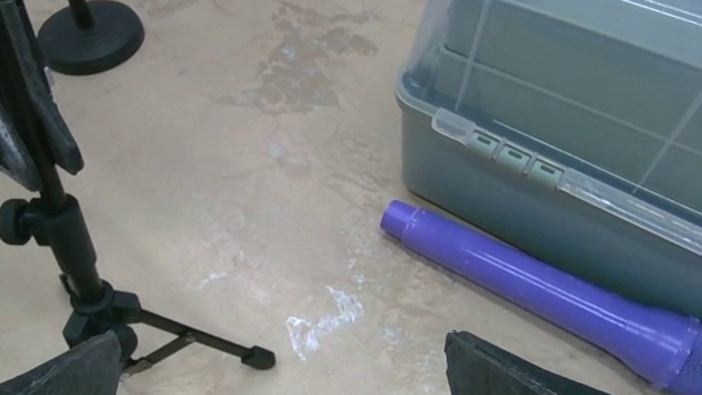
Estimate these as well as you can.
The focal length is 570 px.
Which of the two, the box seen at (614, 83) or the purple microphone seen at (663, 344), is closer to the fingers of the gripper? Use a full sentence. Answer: From the fingertips, the nearer of the box and the purple microphone is the box.
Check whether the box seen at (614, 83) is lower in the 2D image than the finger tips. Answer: No.
